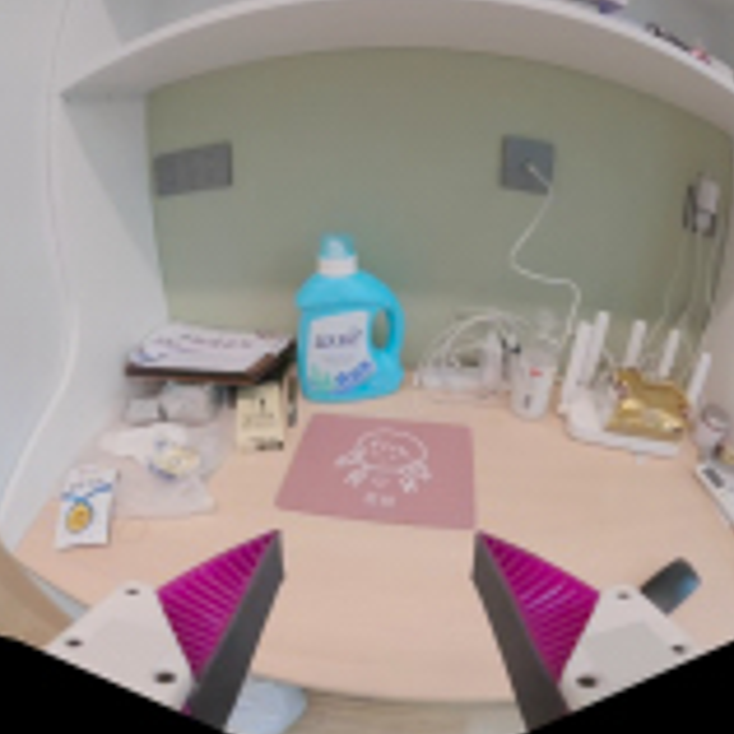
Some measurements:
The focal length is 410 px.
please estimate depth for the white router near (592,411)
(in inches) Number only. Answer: 24.2
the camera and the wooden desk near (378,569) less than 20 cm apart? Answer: nope
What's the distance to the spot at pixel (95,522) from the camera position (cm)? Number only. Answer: 42.8
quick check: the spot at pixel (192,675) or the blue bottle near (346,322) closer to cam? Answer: spot at pixel (192,675)
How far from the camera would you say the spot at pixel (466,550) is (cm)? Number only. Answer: 43.8
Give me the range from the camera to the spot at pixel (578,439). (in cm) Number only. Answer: 59.5
